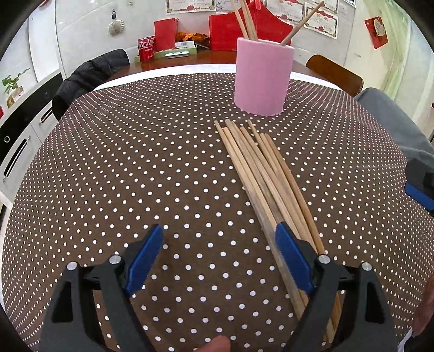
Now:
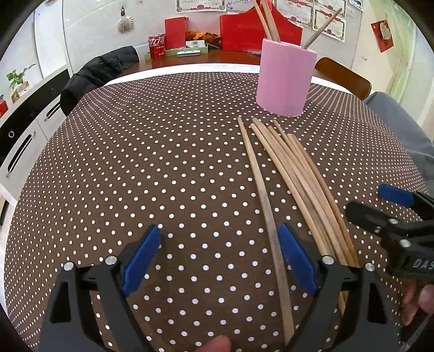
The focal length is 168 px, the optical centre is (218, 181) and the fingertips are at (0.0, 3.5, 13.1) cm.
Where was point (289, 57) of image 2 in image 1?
[264, 55]
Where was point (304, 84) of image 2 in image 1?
[281, 82]
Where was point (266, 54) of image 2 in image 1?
[241, 53]
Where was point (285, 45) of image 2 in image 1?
[261, 43]
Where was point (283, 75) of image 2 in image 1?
[258, 73]
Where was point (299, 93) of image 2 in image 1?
[277, 91]
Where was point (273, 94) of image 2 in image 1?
[250, 93]
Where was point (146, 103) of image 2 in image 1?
[129, 108]
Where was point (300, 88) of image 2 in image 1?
[278, 86]
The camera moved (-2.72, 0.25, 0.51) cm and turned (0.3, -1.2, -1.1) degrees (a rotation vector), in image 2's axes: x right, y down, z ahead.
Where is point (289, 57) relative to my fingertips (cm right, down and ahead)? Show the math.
Same point in image 1: (264, 55)
Lens distortion: too large to triangulate
Depth ≈ 15.3 cm
Right of the camera ≈ 8.8 cm
Down from the camera ≈ -15.6 cm
Offset = (right, down, depth) − fingertips = (8.8, -15.6, 15.3) − (0.0, 3.5, 13.1) = (8.8, -19.1, 2.2) cm
Between the fingers? no
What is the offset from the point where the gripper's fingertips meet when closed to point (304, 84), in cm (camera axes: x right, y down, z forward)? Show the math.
Same point in image 1: (281, 82)
Lens distortion: too large to triangulate
Depth ≈ 18.1 cm
Right of the camera ≈ 11.8 cm
Down from the camera ≈ -13.5 cm
Offset = (right, down, depth) − fingertips = (11.8, -13.5, 18.1) − (0.0, 3.5, 13.1) = (11.8, -17.0, 5.0) cm
Between the fingers? no
